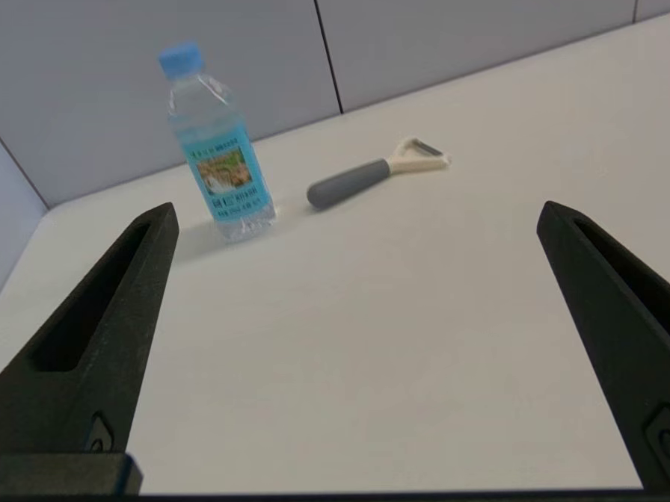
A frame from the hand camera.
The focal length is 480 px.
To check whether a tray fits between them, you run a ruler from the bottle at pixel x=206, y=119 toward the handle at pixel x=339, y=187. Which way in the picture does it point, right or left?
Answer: right
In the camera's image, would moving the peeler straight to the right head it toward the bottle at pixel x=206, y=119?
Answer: no
